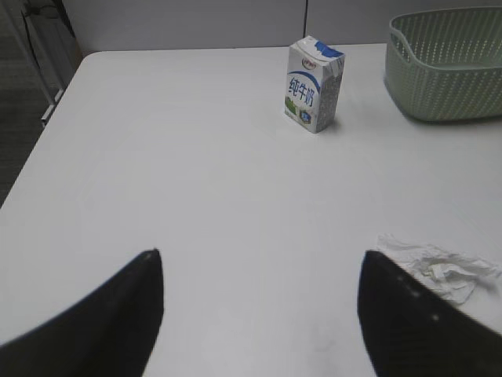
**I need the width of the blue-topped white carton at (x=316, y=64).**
6.8 cm.

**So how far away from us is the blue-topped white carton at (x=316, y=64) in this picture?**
45.6 cm.

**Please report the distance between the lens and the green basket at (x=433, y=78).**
47.2 cm.

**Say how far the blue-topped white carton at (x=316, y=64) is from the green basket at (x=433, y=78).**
14.6 cm.

